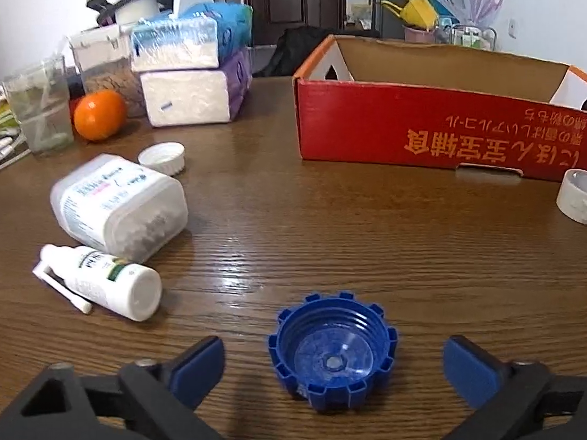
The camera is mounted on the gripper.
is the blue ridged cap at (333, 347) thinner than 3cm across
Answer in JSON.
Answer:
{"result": false}
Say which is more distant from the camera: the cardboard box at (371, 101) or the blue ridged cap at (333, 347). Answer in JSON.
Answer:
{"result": "cardboard box"}
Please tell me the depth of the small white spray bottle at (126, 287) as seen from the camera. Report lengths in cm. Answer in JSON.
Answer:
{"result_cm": 17.4}
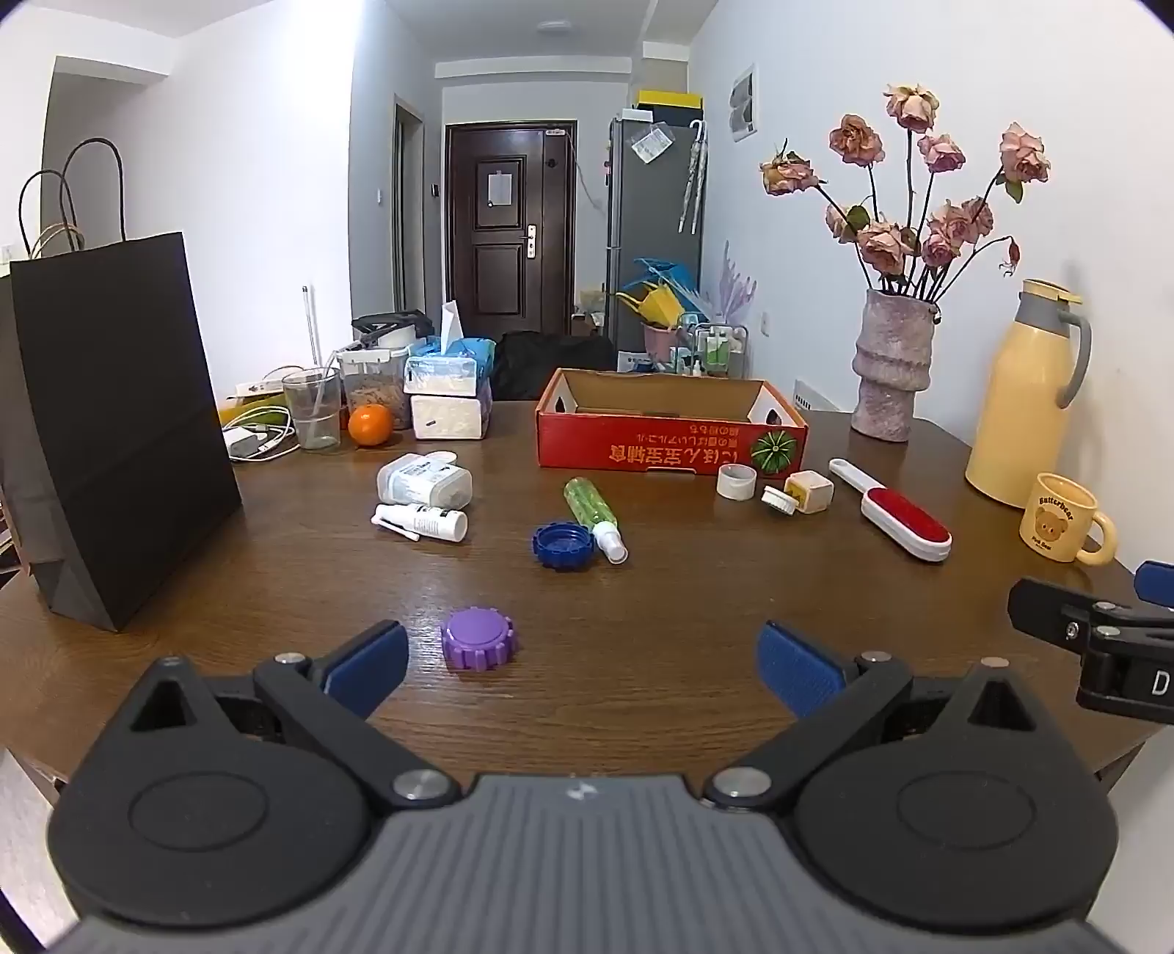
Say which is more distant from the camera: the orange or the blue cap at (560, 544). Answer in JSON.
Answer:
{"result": "orange"}
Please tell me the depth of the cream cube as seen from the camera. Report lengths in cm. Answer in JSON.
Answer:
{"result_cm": 56.0}
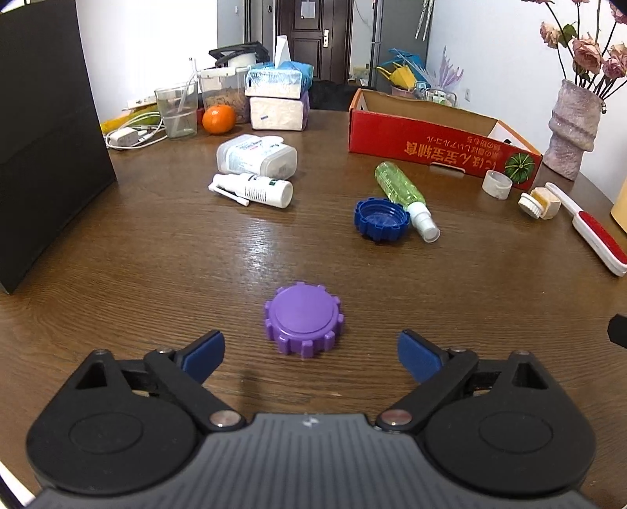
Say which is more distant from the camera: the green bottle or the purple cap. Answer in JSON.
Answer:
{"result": "green bottle"}
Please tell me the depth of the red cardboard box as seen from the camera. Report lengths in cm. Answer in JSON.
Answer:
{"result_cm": 38.4}
